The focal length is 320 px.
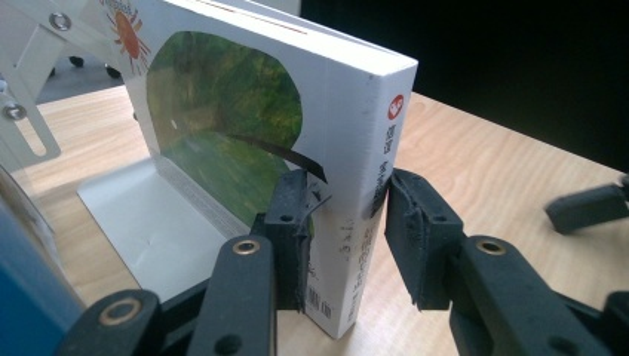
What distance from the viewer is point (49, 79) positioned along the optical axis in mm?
1737

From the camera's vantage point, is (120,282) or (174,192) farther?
(174,192)

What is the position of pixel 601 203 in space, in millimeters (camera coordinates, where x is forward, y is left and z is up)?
(195, -175, -16)

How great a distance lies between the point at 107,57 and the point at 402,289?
0.23 metres

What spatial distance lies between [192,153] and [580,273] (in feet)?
0.79

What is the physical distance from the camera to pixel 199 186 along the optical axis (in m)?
0.19

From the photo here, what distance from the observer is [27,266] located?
0.08 meters

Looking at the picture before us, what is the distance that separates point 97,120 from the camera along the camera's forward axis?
0.962ft

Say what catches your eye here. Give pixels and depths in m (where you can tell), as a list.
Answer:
- white base plate (140, 223): 0.199 m
- white paperback book (349, 184)

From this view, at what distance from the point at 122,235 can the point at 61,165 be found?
0.326ft

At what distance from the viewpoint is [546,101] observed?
564 mm

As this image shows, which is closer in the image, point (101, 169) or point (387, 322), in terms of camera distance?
point (387, 322)

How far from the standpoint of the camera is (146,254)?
0.18 m

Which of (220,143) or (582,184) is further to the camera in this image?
(582,184)

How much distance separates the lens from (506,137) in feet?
1.03

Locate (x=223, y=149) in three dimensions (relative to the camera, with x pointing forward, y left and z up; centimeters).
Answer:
(14.4, 4.1, 1.3)

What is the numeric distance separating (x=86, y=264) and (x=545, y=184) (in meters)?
0.33

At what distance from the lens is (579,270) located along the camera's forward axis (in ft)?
0.64
